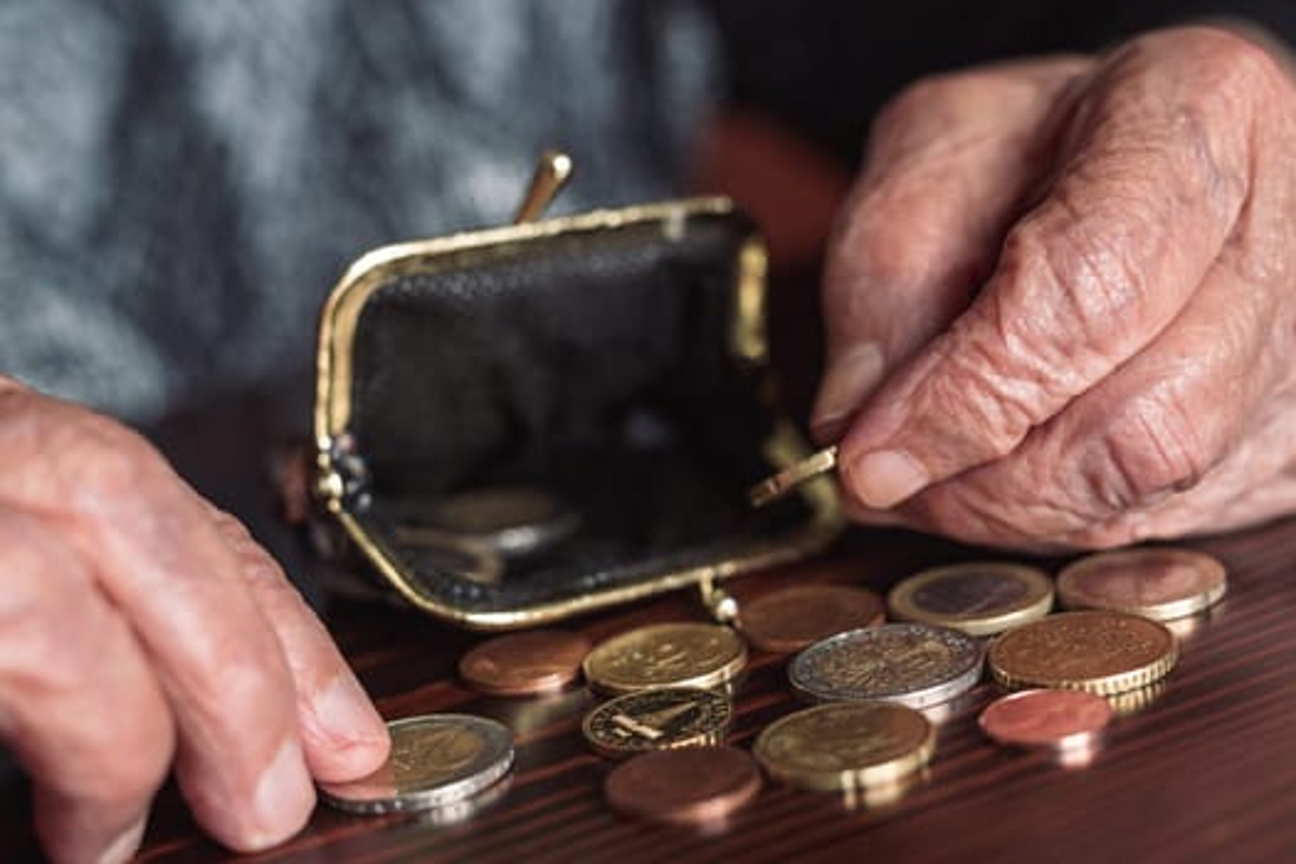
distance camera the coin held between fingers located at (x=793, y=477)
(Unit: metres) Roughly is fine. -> 0.36 metres
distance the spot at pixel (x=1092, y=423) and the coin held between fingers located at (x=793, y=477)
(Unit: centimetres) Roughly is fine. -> 4 centimetres
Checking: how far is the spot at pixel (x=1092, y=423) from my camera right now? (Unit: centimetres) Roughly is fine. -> 35 centimetres
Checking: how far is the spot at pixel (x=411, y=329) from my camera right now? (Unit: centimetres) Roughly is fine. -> 37 centimetres
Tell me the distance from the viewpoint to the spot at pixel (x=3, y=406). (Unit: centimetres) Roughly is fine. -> 30 centimetres
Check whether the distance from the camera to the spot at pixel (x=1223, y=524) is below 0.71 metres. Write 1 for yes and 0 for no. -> 1
